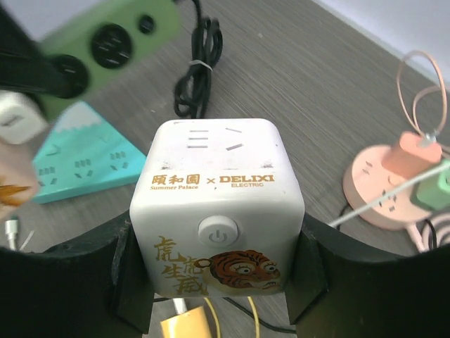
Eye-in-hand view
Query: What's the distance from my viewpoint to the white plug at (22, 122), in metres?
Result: 0.194 m
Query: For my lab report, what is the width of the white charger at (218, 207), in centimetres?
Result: 5.4 cm
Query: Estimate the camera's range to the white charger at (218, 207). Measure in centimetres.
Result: 8.3 cm
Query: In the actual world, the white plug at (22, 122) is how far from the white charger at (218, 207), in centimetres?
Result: 18.6 cm
